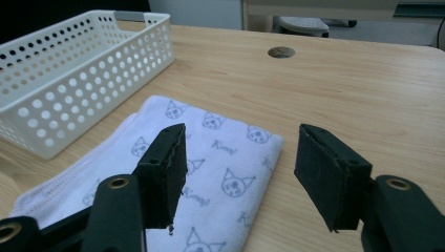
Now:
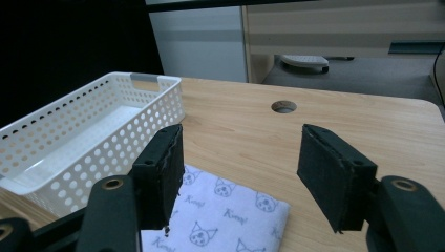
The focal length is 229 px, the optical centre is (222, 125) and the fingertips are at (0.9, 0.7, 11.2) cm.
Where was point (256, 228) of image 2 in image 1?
[246, 158]
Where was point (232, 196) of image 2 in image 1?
[221, 129]
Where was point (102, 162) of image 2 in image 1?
[79, 94]
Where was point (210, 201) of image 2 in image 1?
[197, 133]
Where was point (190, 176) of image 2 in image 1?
[176, 111]
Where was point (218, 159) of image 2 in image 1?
[209, 99]
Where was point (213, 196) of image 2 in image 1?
[201, 129]
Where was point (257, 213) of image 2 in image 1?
[248, 144]
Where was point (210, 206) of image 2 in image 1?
[197, 137]
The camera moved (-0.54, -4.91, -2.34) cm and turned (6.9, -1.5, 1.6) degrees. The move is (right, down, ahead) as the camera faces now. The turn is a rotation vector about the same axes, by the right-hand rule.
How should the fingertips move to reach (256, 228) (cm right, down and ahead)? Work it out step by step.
Same point in image 1: (246, 158)
Lens distortion: small
Without the rotation = (246, 158) rotated by (-6.9, 1.5, -1.6) degrees = (254, 186)
Shift in y = 186 - 228 = -42 px
Pixels from centre = 186 - 125 = 61 px
Depth = (focal length * move down - pixels from centre * move ahead) / shift = (229 * (-4.91) - 61 * (-2.34)) / (-42) = (-1124.39 - (-142.74)) / (-42) = -981.65 / (-42) = 23.4 cm
Right of the camera = (x - centre x) * depth / focal length = (256 - 222) * 23.4 / 229 = 3.5 cm
Down from the camera = (y - centre y) * depth / focal length = (228 - 125) * 23.4 / 229 = 10.5 cm
Offset = (right, down, depth) - fingertips = (3.5, 10.5, 23.4) - (0.9, 0.7, 11.2) = (2.6, 9.8, 12.2) cm
Is that point where the fingertips would close? no
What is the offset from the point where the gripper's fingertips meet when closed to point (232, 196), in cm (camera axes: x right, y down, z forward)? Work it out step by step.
Same point in image 1: (221, 129)
Lens distortion: small
Without the rotation = (221, 129) rotated by (-6.9, 1.5, -1.6) degrees = (228, 157)
Shift in y = 157 - 196 = -39 px
Pixels from centre = 157 - 125 = 32 px
Depth = (focal length * move down - pixels from centre * move ahead) / shift = (229 * (-4.91) - 32 * (-2.34)) / (-39) = (-1124.39 - (-74.88)) / (-39) = -1049.51 / (-39) = 26.9 cm
Right of the camera = (x - centre x) * depth / focal length = (232 - 222) * 26.9 / 229 = 1.2 cm
Down from the camera = (y - centre y) * depth / focal length = (196 - 125) * 26.9 / 229 = 8.3 cm
Offset = (right, down, depth) - fingertips = (1.2, 8.3, 26.9) - (0.9, 0.7, 11.2) = (0.3, 7.6, 15.7) cm
Is that point where the fingertips would close? no
